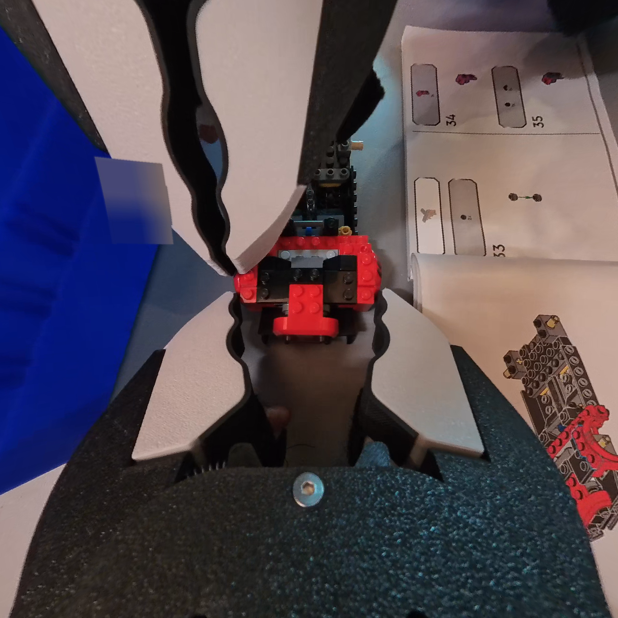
The surface at 207,204 is how far from the camera?
=> I'd estimate 9.0 centimeters.
The surface at 457,267 is how far from the camera?
=> I'd estimate 13.1 centimeters.
The surface at 548,442 is how far from the camera?
=> I'd estimate 11.5 centimeters.
The surface at 338,345 is how far from the camera?
=> I'd estimate 13.9 centimeters.
The surface at 21,133 is how far from the camera?
=> I'd estimate 7.2 centimeters.
